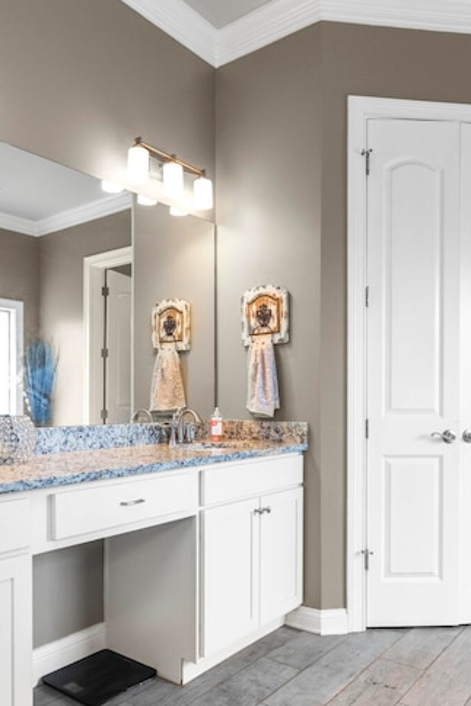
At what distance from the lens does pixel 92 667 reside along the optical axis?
93.8 inches

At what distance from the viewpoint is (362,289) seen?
2.86 metres

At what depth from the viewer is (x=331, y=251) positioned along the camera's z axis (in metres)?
2.89

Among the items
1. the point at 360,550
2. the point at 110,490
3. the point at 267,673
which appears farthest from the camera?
the point at 360,550

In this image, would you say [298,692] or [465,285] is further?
[465,285]

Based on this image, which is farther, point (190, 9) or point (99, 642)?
point (190, 9)

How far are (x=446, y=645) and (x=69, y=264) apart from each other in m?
2.32

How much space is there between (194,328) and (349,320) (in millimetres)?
792

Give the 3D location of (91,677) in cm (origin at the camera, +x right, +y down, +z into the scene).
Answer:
(-57, 129, 229)

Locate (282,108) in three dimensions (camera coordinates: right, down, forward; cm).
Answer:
(23, -117, 311)

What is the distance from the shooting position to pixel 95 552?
2572mm

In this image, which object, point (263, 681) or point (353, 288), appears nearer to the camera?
point (263, 681)

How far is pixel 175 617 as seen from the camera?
2299 millimetres

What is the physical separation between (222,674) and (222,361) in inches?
59.3

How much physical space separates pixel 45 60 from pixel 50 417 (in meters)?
1.41

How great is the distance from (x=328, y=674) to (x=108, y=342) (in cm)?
165

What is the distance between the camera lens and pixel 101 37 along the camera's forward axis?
2.79m

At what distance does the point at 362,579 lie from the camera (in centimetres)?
277

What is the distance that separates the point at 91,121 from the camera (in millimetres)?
2713

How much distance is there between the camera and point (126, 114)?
2.88 meters

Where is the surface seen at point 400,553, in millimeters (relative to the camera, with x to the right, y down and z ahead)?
(780, 959, 2791)

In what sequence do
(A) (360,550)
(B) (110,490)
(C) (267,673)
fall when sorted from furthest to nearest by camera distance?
1. (A) (360,550)
2. (C) (267,673)
3. (B) (110,490)

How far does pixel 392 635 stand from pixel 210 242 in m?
2.14
